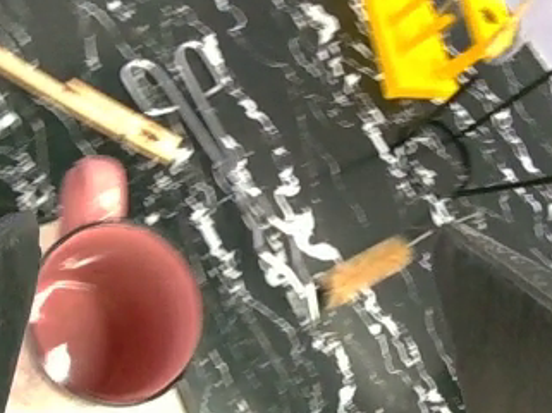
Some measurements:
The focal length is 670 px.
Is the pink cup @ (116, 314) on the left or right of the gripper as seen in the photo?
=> left
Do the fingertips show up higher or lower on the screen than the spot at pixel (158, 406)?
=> higher
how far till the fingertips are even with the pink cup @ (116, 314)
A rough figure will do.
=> 4 in
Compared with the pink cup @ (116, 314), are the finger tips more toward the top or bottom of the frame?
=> top
